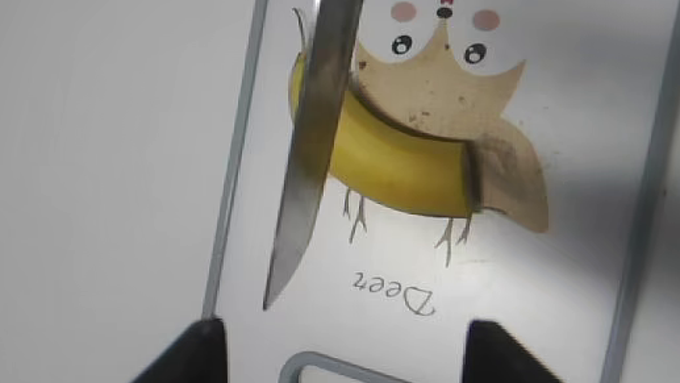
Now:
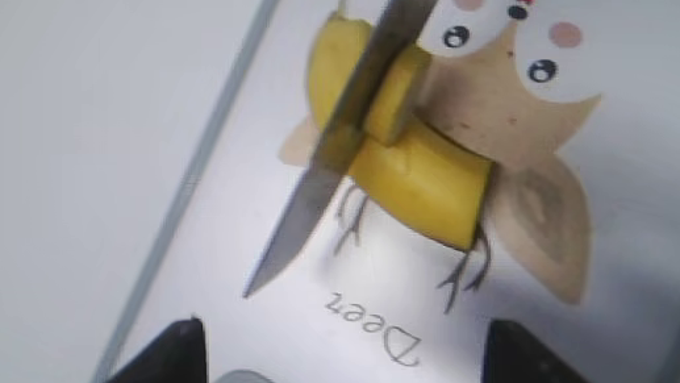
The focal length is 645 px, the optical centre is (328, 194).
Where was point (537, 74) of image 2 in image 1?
[471, 57]
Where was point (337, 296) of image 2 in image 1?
[360, 275]
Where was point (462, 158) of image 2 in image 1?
[423, 140]
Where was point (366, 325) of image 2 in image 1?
[388, 292]
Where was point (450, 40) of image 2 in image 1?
[398, 48]
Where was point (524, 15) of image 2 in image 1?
[449, 13]
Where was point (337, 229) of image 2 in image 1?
[347, 222]
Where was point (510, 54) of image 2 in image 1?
[447, 47]
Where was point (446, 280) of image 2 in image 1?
[441, 240]
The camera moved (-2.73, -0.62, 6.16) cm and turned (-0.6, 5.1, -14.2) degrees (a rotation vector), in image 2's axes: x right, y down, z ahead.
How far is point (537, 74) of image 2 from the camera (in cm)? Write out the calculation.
In image 1: (471, 57)
Lens distortion: small
Without the rotation = (471, 57) rotated by (0.6, -5.1, 14.2) degrees = (442, 84)
Parallax in x = 442 - 537 = -95 px
Pixels from centre = 442 - 328 = 114 px
Depth = (focal length * move right - pixels from centre * move ahead) / parallax = (645 * (-2.73) - 114 * 6.16) / (-95) = (-1760.85 - 702.24) / (-95) = -2463.09 / (-95) = 25.9 cm
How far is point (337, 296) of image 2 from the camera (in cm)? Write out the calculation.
In image 1: (360, 275)
Lens distortion: small
Without the rotation = (360, 275) rotated by (0.6, -5.1, 14.2) degrees = (283, 267)
Parallax in x = 283 - 337 = -54 px
Pixels from centre = 283 - 328 = -45 px
Depth = (focal length * move right - pixels from centre * move ahead) / parallax = (645 * (-2.73) - (-45) * 6.16) / (-54) = (-1760.85 - (-277.2)) / (-54) = -1483.65 / (-54) = 27.5 cm
